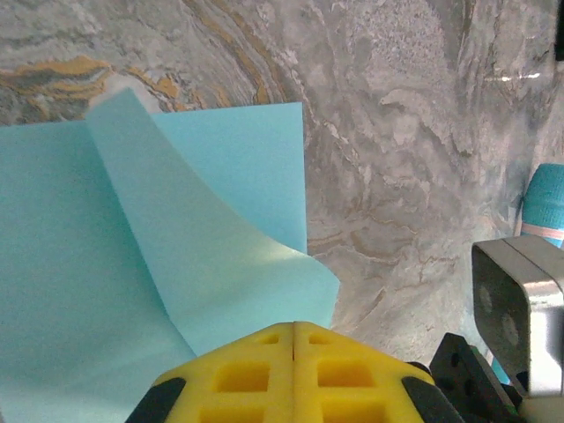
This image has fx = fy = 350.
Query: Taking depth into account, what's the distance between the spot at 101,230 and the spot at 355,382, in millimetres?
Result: About 69mm.
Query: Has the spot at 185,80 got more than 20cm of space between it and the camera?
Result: No.
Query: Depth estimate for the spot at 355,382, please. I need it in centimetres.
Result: 7.0cm, roughly.
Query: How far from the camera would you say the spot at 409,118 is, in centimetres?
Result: Estimated at 17.3cm.
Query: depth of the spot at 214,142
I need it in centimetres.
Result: It's 10.2cm away.
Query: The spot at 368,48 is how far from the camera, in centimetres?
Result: 14.2cm, roughly.
